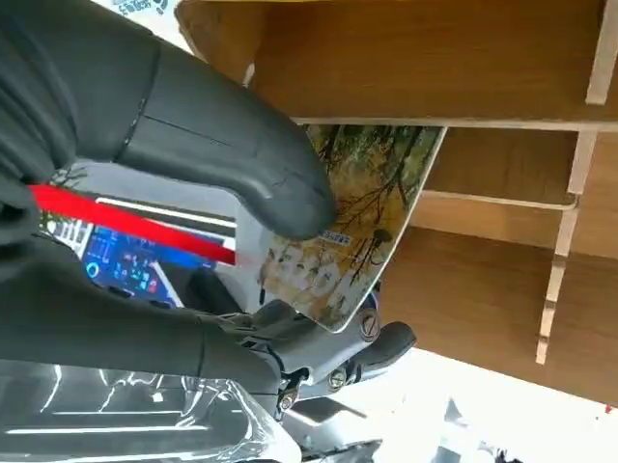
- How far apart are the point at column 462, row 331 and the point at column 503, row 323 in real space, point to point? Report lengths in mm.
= 21
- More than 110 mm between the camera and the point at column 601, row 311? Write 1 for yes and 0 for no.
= 1
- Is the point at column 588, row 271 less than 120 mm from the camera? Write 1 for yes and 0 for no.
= 0
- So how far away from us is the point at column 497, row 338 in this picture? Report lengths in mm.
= 210
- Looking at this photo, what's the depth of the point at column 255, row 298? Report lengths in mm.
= 1142
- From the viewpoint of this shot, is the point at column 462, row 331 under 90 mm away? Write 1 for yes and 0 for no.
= 0
